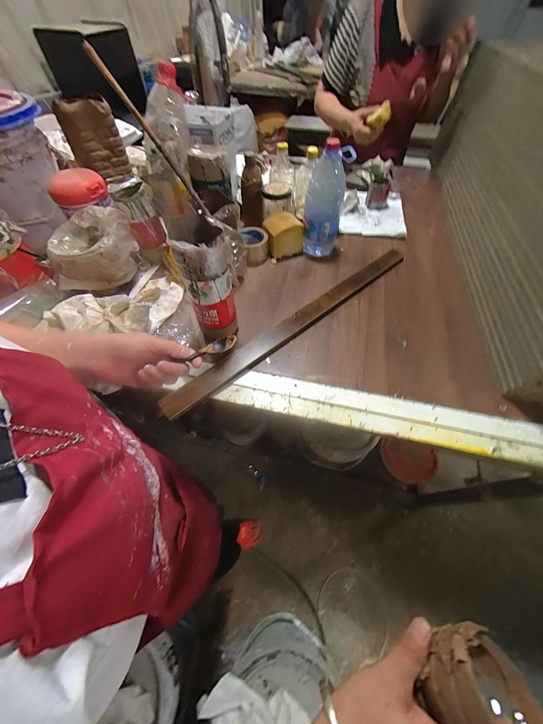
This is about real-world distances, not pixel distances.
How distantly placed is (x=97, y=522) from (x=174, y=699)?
0.849 metres

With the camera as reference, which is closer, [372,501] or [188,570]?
[188,570]

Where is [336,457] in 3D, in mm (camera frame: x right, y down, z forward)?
(241, 352, 902)

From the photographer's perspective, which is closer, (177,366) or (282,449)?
(177,366)

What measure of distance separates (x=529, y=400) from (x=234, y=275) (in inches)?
24.17

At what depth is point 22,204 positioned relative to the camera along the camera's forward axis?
2.171 feet

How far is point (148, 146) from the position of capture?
21.66 inches

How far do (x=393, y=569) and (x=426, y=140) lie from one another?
7.945ft

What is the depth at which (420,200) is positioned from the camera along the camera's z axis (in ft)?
3.063

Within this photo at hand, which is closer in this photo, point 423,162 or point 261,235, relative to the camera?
point 261,235

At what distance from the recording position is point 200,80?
1.366 metres

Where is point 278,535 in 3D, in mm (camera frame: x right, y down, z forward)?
(32, 746, 1048)

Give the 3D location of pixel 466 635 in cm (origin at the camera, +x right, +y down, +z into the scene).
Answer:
(15.4, 21.6, 19.3)

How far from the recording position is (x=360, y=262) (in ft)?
2.342

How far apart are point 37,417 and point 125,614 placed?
16.0cm

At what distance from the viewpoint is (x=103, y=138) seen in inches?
26.40

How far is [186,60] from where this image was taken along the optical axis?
1.348 m

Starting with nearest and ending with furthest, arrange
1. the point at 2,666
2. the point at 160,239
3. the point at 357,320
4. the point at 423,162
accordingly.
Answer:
the point at 2,666, the point at 357,320, the point at 160,239, the point at 423,162

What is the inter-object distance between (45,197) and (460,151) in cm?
132.0

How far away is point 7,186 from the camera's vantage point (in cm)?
63.9

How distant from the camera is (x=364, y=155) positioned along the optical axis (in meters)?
1.040

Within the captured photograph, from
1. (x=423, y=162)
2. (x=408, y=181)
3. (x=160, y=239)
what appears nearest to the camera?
(x=160, y=239)

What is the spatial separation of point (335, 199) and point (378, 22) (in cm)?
97.7
